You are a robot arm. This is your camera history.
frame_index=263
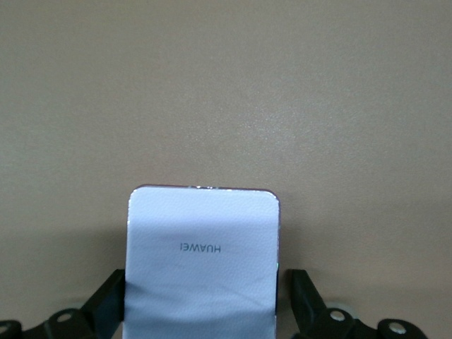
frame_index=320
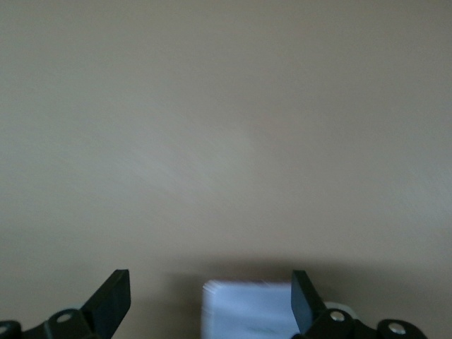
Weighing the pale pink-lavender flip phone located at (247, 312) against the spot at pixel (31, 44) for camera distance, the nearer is the pale pink-lavender flip phone located at (247, 312).
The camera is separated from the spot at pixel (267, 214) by 0.204m.
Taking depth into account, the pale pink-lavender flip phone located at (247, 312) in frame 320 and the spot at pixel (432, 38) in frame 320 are 0.256m apart.
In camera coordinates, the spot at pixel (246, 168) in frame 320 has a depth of 0.209m.
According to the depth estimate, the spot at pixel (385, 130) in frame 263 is 0.147m from the camera.
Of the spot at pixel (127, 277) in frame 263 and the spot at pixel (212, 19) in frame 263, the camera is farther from the spot at pixel (212, 19) in frame 263.
